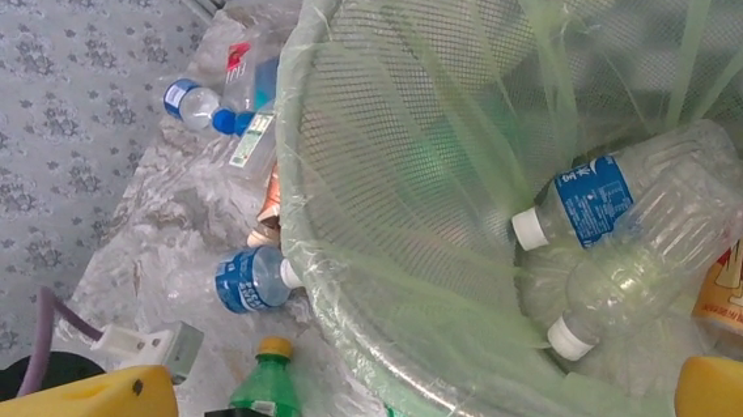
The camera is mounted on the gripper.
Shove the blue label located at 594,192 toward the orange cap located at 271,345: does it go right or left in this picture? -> left
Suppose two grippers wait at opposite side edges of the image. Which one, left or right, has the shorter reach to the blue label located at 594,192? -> right
